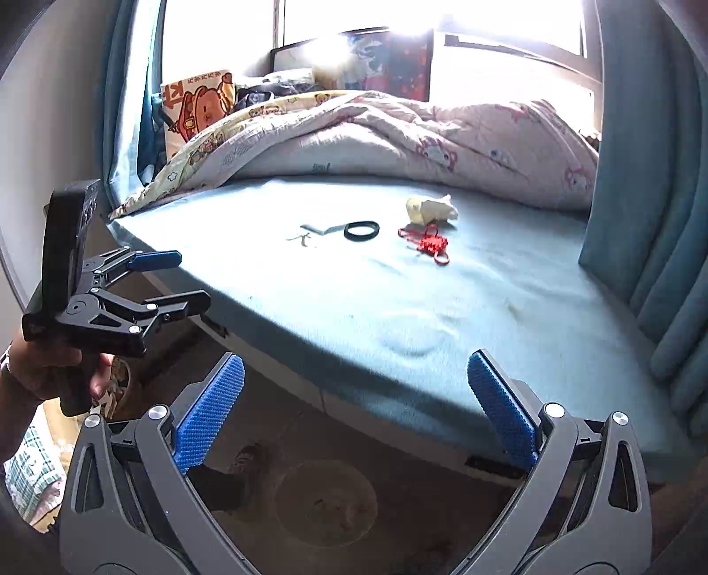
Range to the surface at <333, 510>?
It's roughly 58.9 cm from the lens.

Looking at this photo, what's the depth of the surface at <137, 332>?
The camera is 11.9 cm from the surface at <137, 332>.

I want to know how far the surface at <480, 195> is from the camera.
Somewhere near 56.3 cm.

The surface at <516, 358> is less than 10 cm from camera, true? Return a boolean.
false

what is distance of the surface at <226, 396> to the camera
Maybe 9.2 cm.

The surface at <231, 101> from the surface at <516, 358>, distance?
95.5 cm or so.

